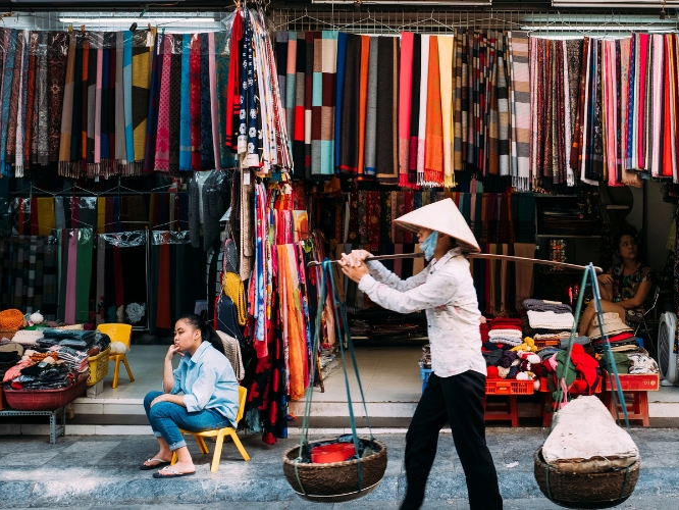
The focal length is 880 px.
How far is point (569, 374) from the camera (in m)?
6.303
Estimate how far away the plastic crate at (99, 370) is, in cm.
678.9
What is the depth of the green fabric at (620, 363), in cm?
669.5
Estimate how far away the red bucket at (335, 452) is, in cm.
452.0
